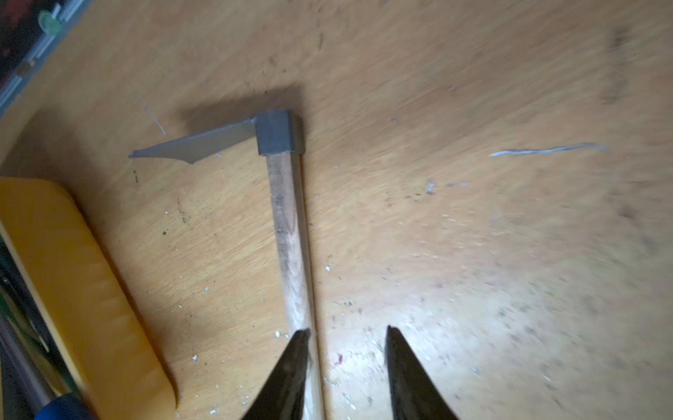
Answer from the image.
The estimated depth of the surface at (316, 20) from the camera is 7.5 in.
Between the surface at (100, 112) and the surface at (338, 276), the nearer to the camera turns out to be the surface at (338, 276).
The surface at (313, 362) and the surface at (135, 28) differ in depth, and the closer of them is the surface at (313, 362).
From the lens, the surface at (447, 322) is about 7.3 in away.
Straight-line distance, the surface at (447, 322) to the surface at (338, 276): 3.7 in.
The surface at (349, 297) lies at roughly 8.1 in from the camera.
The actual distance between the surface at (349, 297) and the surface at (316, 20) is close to 8.6 in.
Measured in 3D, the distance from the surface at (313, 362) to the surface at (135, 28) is 14.2 in.
